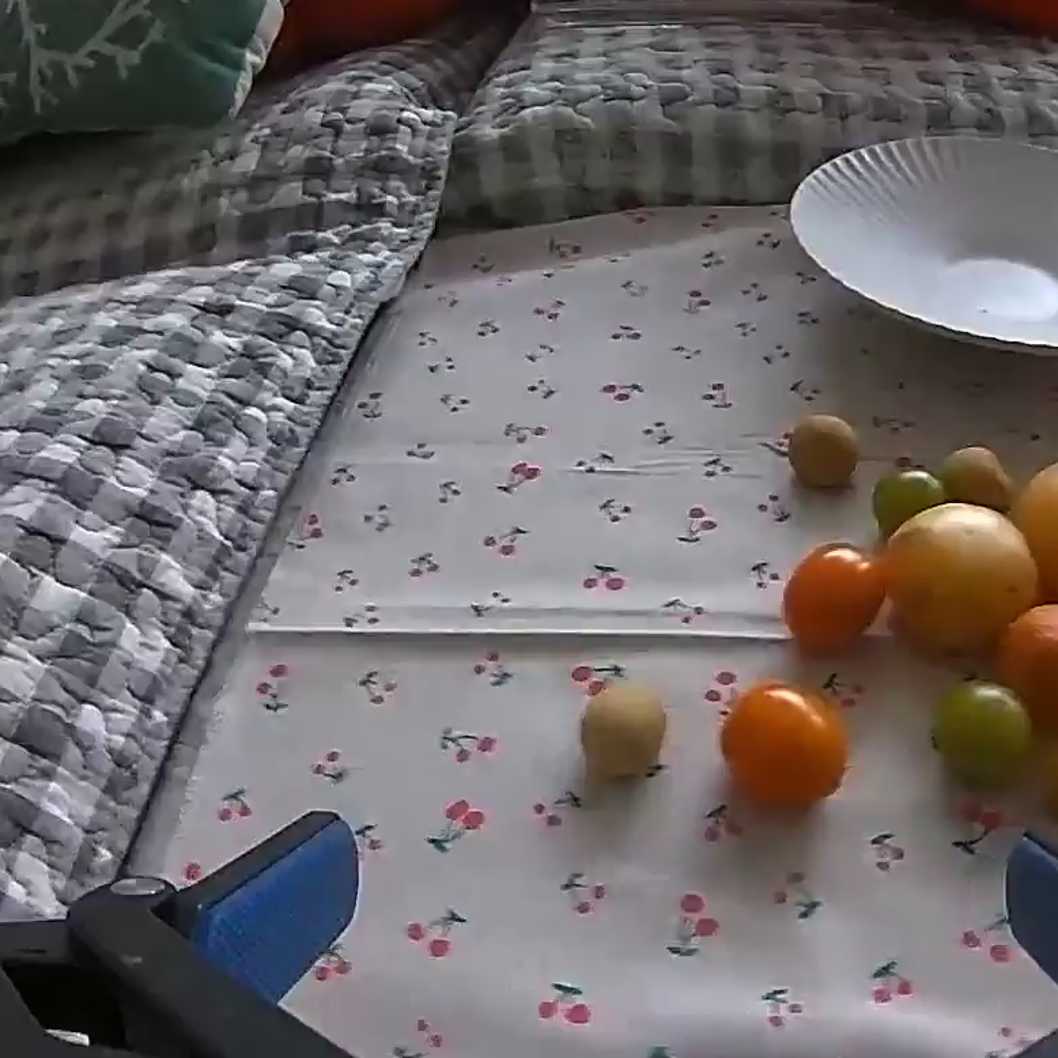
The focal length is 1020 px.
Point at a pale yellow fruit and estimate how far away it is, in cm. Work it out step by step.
Position in the image: (626, 724)
Edge pixels: (622, 683), (622, 778)
Apparent size = 778 - 683 = 95 px
Actual size ≈ 2.7 cm
Depth = focal length × actual size / apparent size = 1020 × 2.7 / 95 = 29.0 cm
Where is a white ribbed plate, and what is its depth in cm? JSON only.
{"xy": [1019, 245], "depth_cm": 45.2}
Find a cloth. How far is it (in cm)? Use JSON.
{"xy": [550, 497], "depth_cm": 38.6}
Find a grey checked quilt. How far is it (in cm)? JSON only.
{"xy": [618, 104], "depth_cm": 50.3}
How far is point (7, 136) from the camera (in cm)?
56.9
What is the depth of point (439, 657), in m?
0.34
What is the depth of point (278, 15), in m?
0.51
